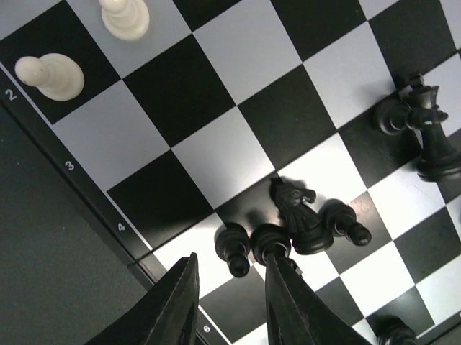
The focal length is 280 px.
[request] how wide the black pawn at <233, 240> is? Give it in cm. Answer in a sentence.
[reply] The physical width of the black pawn at <233, 240> comes out to 1.4 cm.
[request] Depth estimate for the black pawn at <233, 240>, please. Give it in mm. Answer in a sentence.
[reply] In camera coordinates, the black pawn at <233, 240> has a depth of 119 mm.
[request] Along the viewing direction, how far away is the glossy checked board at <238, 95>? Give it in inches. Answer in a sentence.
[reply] In camera coordinates, the glossy checked board at <238, 95> has a depth of 4.4 in.
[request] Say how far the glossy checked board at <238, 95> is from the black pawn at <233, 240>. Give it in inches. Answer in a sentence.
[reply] The glossy checked board at <238, 95> and the black pawn at <233, 240> sit about 2.3 in from each other.
